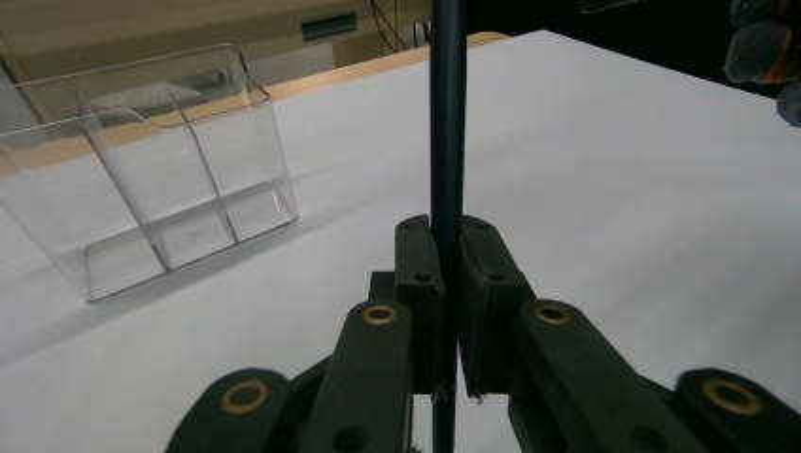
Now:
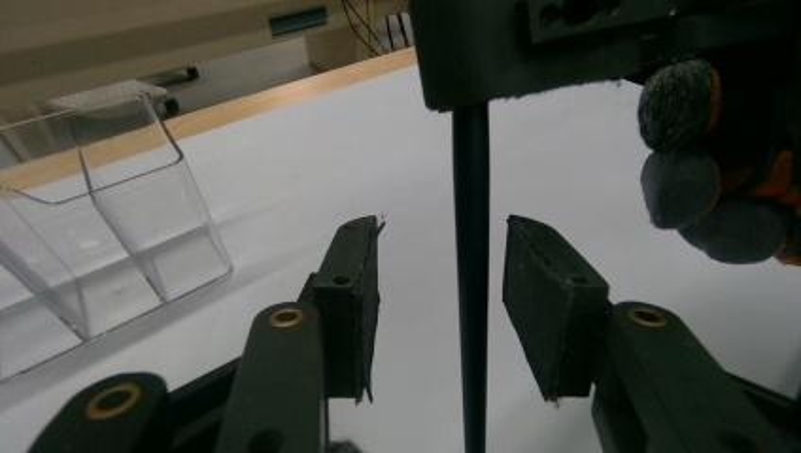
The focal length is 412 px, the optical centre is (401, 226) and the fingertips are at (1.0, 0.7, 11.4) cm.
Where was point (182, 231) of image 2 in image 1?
[254, 182]
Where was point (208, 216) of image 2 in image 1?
[285, 168]
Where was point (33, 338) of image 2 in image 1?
[126, 265]
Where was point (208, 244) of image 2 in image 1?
[274, 196]
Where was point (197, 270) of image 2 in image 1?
[265, 217]
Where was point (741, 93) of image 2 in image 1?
out of view
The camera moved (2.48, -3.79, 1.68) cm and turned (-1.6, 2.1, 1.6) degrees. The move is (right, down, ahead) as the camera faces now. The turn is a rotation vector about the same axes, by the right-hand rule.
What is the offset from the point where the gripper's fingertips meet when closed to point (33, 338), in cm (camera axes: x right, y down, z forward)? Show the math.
Match in image 1: (126, 265)
Lens distortion: small
Corrected for the turn = (126, 265) rotated by (1.6, -2.1, -1.6) degrees = (105, 262)
Disparity in y = 262 − 338 = -76 px
Pixels from centre = 262 − 226 = 36 px
Depth = (focal length × move down − pixels from centre × move ahead) ÷ disparity = (412 × (-3.79) − 36 × 1.68) ÷ (-76) = (-1561.48 − 60.48) ÷ (-76) = -1621.96 ÷ (-76) = 21.3 cm
Right of the camera ≈ -19.3 cm
Down from the camera ≈ 5.9 cm
From the fingertips = (right, down, depth) − fingertips = (-19.3, 5.9, 21.3) − (1.0, 0.7, 11.4) = (-20.3, 5.2, 9.9) cm
Between the fingers? no
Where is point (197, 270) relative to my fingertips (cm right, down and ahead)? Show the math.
Match in image 1: (265, 217)
Lens distortion: small
Corrected for the turn = (265, 217) rotated by (1.6, -2.1, -1.6) degrees = (248, 209)
Disparity in y = 209 − 270 = -61 px
Pixels from centre = 209 − 226 = -17 px
Depth = (focal length × move down − pixels from centre × move ahead) ÷ disparity = (412 × (-3.79) − (-17) × 1.68) ÷ (-61) = (-1561.48 − (-28.56)) ÷ (-61) = -1532.92 ÷ (-61) = 25.1 cm
Right of the camera = (x − centre x) × depth ÷ focal length = (197 − 401) × 25.1 ÷ 412 = -12.4 cm
Down from the camera = (y − centre y) × depth ÷ focal length = (270 − 226) × 25.1 ÷ 412 = 2.7 cm
From the fingertips = (right, down, depth) − fingertips = (-12.4, 2.7, 25.1) − (1.0, 0.7, 11.4) = (-13.4, 2.0, 13.7) cm
Between the fingers? no
